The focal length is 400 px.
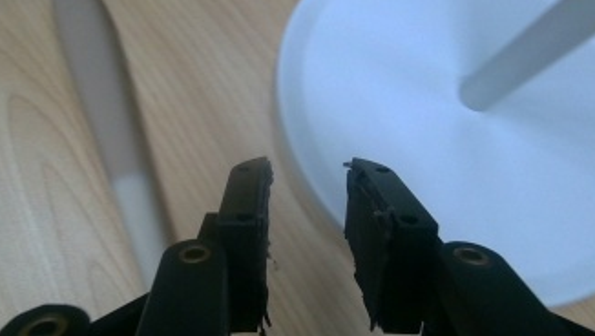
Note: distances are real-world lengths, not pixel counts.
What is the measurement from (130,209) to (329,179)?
89mm

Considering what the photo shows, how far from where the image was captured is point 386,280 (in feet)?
0.26

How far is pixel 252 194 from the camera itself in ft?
0.28

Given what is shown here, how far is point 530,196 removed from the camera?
20.0cm

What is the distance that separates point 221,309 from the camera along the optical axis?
5.7cm

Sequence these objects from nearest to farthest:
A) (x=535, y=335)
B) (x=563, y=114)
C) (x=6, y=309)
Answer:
(x=535, y=335) < (x=6, y=309) < (x=563, y=114)

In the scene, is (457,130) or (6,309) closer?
(6,309)

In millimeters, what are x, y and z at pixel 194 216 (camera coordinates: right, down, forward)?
(-46, 21, 173)

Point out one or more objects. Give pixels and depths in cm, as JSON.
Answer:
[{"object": "handle", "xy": [106, 128], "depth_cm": 17.7}]

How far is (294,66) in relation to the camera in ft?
0.65

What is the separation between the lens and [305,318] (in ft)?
0.55

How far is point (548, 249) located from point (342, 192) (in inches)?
3.98

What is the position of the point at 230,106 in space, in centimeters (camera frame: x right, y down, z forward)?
(-3.3, -3.0, 19.5)

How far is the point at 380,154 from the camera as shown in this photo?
0.629ft

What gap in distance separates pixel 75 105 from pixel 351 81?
0.13 metres

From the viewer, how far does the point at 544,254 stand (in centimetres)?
19.0

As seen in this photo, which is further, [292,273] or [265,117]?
[265,117]

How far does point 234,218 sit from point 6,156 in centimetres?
14.7
